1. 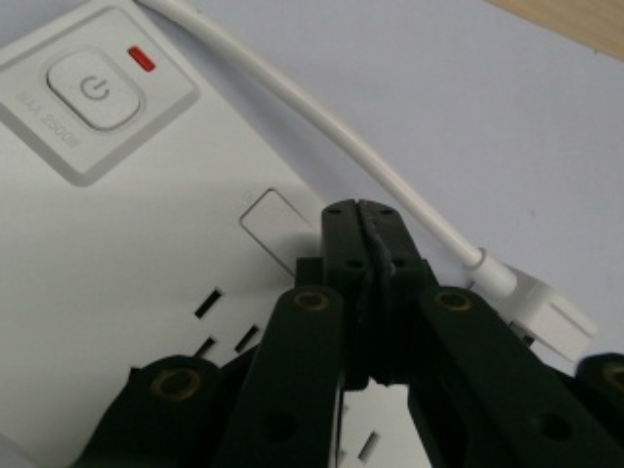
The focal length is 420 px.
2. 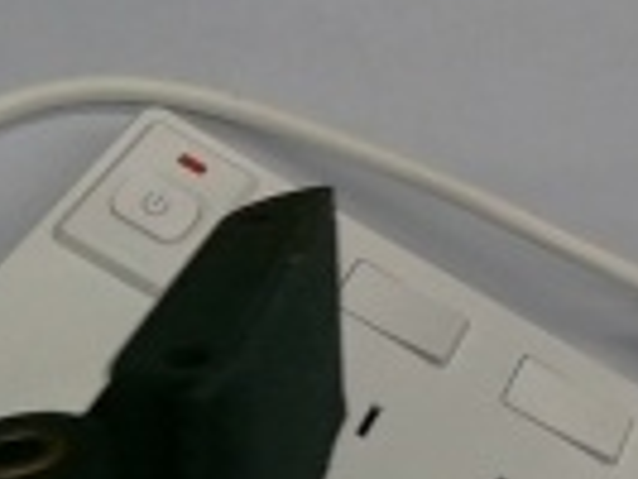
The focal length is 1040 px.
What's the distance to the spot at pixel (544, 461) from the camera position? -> 22.2 centimetres
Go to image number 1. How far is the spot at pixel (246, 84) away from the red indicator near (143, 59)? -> 4.4 centimetres
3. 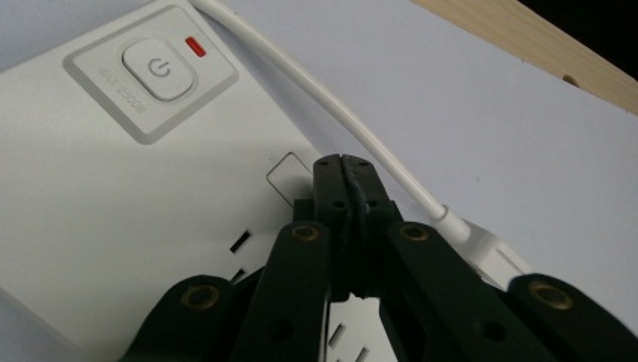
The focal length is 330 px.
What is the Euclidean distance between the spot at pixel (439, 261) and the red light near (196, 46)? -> 9.1 centimetres
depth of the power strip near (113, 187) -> 8.3 centimetres
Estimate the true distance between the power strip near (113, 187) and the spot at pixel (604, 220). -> 36.1 centimetres
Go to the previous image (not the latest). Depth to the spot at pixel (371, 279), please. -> 23.9 centimetres
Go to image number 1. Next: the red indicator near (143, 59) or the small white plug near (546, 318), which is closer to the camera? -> The red indicator
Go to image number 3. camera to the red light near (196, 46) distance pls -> 10.0 centimetres
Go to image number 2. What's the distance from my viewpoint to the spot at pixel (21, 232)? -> 26.1 centimetres
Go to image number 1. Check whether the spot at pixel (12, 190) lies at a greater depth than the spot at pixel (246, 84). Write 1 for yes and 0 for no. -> 0
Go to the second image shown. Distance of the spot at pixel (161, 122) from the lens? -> 25.0 centimetres
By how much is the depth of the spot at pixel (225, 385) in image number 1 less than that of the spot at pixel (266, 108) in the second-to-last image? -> 21.1 centimetres
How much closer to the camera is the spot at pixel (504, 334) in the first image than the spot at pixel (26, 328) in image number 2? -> 16.0 centimetres
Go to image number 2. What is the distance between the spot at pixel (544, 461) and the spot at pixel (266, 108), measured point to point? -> 11.5 centimetres
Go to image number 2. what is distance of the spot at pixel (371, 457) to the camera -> 21.9 centimetres
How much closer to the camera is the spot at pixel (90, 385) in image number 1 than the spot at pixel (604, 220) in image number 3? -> 19.4 centimetres
